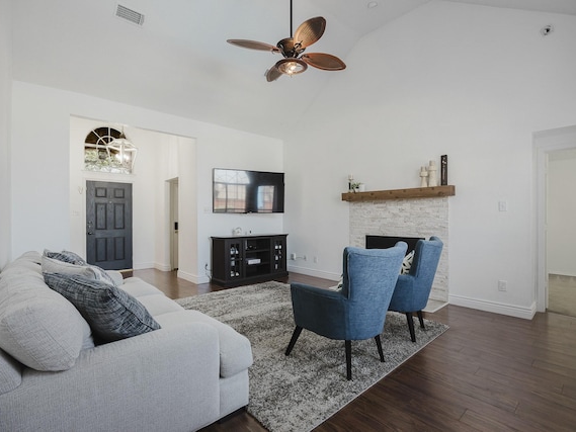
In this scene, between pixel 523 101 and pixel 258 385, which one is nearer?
pixel 258 385

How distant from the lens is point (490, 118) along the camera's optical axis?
3.68 meters

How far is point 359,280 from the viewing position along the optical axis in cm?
203

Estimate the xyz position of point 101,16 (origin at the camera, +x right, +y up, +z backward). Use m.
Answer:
(-2.02, 2.17, -3.25)

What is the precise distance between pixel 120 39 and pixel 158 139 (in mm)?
3364

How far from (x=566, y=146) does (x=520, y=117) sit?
580 mm

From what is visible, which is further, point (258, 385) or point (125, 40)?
point (125, 40)

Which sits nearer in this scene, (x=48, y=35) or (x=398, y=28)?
(x=48, y=35)

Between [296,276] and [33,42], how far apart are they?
16.1ft

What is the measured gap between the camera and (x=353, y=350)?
99.6 inches

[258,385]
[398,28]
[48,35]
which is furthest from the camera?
[398,28]

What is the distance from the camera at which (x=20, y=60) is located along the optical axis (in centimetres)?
337

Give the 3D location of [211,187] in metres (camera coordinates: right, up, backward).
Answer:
(-1.37, 0.50, -5.32)

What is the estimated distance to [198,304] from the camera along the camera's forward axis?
3875mm

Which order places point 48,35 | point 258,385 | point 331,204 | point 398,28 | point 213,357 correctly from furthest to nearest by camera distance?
1. point 331,204
2. point 398,28
3. point 48,35
4. point 258,385
5. point 213,357

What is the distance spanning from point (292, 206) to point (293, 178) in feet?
1.93

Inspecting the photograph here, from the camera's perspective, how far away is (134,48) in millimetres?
3668

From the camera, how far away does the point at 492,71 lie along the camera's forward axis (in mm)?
3640

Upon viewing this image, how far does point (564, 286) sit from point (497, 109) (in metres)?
3.33

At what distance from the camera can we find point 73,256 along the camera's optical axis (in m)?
2.66

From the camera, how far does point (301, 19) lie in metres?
4.18

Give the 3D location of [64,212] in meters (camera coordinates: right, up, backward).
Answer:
(-2.86, 0.04, -3.82)

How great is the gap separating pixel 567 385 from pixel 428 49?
13.4 feet
